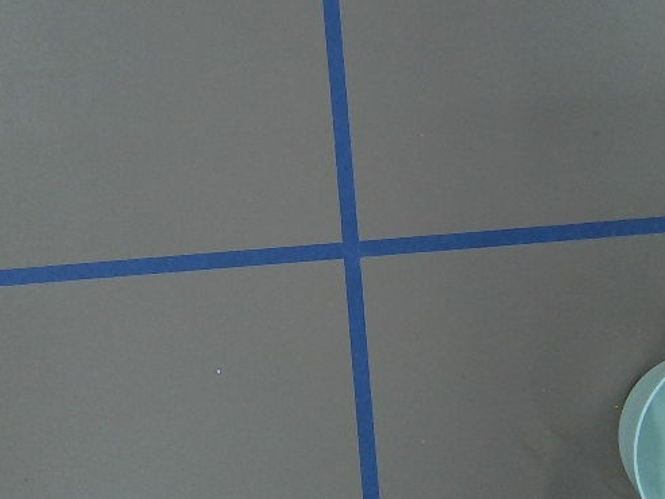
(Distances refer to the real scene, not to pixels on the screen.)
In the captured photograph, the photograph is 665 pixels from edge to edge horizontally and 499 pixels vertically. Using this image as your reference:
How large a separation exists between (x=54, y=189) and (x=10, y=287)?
6.7cm

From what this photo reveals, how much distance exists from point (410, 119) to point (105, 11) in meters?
0.20

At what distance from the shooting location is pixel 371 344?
1.268ft

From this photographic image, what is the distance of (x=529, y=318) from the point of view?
0.39 meters

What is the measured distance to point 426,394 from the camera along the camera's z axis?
1.265ft

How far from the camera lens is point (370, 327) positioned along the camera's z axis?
0.39 meters

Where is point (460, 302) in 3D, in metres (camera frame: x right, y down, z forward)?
(0.079, 0.033, 0.387)

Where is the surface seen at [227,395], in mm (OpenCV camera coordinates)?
(-65, 90, 386)

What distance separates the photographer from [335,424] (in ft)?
1.26

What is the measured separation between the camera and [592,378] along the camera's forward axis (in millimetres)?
385

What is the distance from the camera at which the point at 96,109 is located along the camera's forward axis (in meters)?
0.39

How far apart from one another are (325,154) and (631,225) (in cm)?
19.4

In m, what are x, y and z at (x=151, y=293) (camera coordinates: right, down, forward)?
(-0.112, 0.027, 0.388)

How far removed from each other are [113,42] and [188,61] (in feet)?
0.16

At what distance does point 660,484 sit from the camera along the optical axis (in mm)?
378

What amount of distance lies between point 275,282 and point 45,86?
19.1 centimetres

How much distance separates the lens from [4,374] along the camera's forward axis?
1.269 ft

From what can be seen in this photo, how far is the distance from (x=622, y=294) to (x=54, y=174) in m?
0.36
